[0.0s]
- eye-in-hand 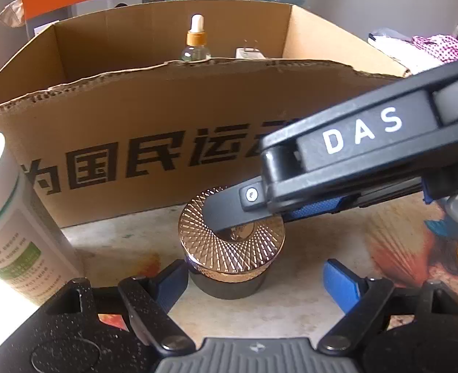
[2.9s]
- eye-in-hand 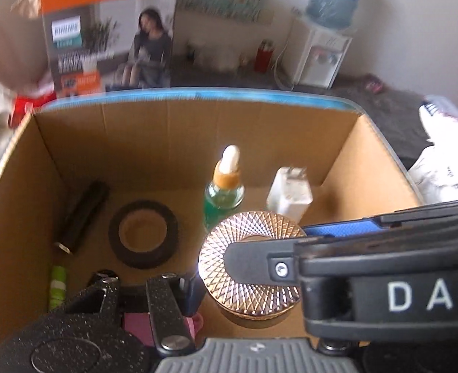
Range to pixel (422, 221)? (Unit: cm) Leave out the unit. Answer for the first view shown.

21.2

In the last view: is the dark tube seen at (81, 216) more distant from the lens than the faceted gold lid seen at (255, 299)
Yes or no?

yes

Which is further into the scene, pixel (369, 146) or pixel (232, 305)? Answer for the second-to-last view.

pixel (232, 305)

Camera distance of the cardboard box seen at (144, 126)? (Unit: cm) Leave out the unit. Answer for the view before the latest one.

14.5

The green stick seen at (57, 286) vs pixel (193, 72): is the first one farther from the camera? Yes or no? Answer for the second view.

no

